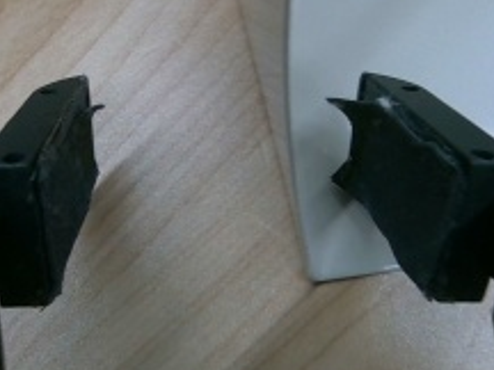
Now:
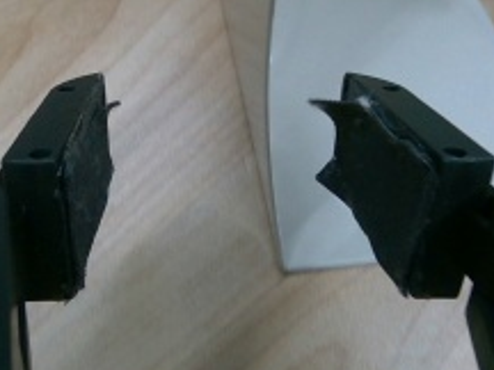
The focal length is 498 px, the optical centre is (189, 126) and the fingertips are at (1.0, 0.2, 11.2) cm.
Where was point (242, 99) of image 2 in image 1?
[255, 70]
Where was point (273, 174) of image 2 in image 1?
[296, 160]
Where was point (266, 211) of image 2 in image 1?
[289, 207]
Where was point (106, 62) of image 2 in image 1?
[92, 32]
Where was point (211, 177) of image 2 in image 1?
[221, 166]
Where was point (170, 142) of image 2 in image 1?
[171, 126]
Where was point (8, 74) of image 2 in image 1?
out of view
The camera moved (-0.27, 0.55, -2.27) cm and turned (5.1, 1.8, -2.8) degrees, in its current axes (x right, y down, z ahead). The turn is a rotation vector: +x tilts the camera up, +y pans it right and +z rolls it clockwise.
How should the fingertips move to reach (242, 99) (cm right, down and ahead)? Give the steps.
Same point in image 1: (255, 70)
Lens distortion: small
Without the rotation = (255, 70) rotated by (-5.1, -1.8, 2.8) degrees = (240, 118)
Parallax in y = 118 - 99 = 19 px
Pixels from centre = 118 - 126 = -8 px
Depth = (focal length * move down - pixels from centre * move ahead) / parallax = (498 * 0.55 - (-8) * (-2.27)) / 19 = (273.9 - 18.16) / 19 = 255.74 / 19 = 13.5 cm
Right of the camera = (x - centre x) * depth / focal length = (242 - 189) * 13.5 / 498 = 1.4 cm
Down from the camera = (y - centre y) * depth / focal length = (99 - 126) * 13.5 / 498 = -0.7 cm
Offset = (right, down, depth) - fingertips = (1.4, -0.7, 13.5) - (1.0, 0.2, 11.2) = (0.4, -0.9, 2.3) cm
Between the fingers? no
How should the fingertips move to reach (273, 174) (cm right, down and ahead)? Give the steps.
Same point in image 1: (296, 160)
Lens distortion: small
Without the rotation = (296, 160) rotated by (-5.1, -1.8, 2.8) degrees = (278, 209)
Parallax in y = 209 - 174 = 35 px
Pixels from centre = 209 - 126 = 83 px
Depth = (focal length * move down - pixels from centre * move ahead) / parallax = (498 * 0.55 - 83 * (-2.27)) / 35 = (273.9 - (-188.41)) / 35 = 462.31 / 35 = 13.2 cm
Right of the camera = (x - centre x) * depth / focal length = (273 - 189) * 13.2 / 498 = 2.2 cm
Down from the camera = (y - centre y) * depth / focal length = (174 - 126) * 13.2 / 498 = 1.3 cm
Offset = (right, down, depth) - fingertips = (2.2, 1.3, 13.2) - (1.0, 0.2, 11.2) = (1.2, 1.1, 2.0) cm
Between the fingers? no
